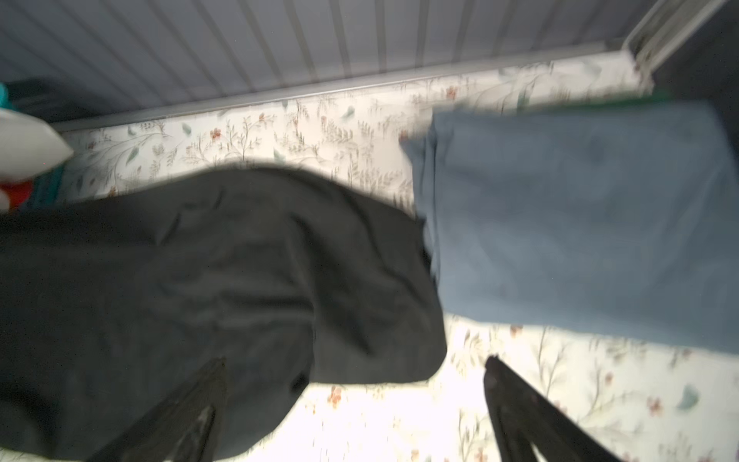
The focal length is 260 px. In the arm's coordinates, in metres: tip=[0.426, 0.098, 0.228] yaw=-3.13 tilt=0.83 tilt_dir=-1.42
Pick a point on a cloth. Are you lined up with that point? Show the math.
Cloth: pixel (260, 266)
Going straight down, the gripper lands at: (381, 342)
Error right in the picture ≈ -0.153 m
Error up in the picture ≈ 0.085 m
Picture right, in the arm's axes = (cos(yaw), sin(yaw)) = (cos(-3.13), sin(-3.13)) = (-1.000, -0.012)
Picture up, in the arm's axes = (-sin(yaw), cos(yaw)) = (0.012, -1.000)
Move = error right · picture right + error up · picture up = -0.153 · (-1.000, -0.012) + 0.085 · (0.012, -1.000) = (0.154, -0.083) m
Target = tip + move = (0.426, 0.098) + (0.154, -0.083) = (0.580, 0.015) m
Length of the move = √(0.154² + (-0.083)²) = 0.175 m
Lined up (within 0.02 m)? 0.175 ≥ 0.02, so no
